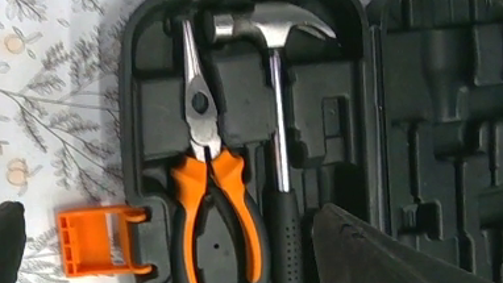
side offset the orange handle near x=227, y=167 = 2.9 cm to the right
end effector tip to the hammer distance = 16.6 cm
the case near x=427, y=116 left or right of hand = right
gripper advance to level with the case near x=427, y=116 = 14.3 cm
